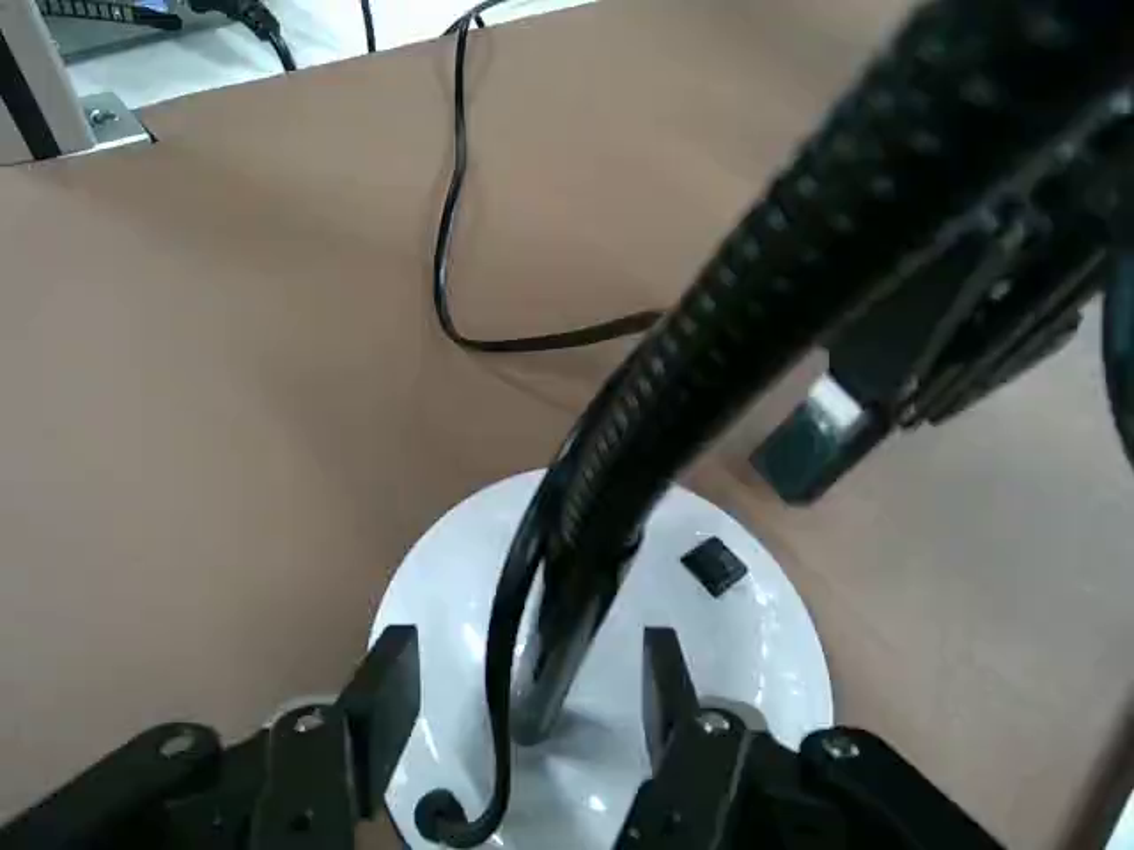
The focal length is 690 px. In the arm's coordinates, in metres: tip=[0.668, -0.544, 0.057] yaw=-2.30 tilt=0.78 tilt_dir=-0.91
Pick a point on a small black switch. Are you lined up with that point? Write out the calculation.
Small black switch: pixel (716, 569)
Spot straight below the gripper: (511, 720)
Gap right in the picture ≈ 0.062 m
Gap up in the picture ≈ 0.045 m
Picture right, in the arm's axes = (cos(yaw), sin(yaw)) = (cos(-2.30), sin(-2.30)) = (-0.666, -0.746)
Picture up, in the arm's axes = (-sin(yaw), cos(yaw)) = (0.746, -0.666)
Move = gap right × picture right + gap up × picture up = 0.062 × (-0.666, -0.746) + 0.045 × (0.746, -0.666) = (-0.008, -0.076) m
Target = tip + move = (0.668, -0.544) + (-0.008, -0.076) = (0.660, -0.620) m
Distance to move = √((-0.008)² + (-0.076)²) = 0.076 m
Lined up (within 0.02 m)? 0.076 ≥ 0.02, so no
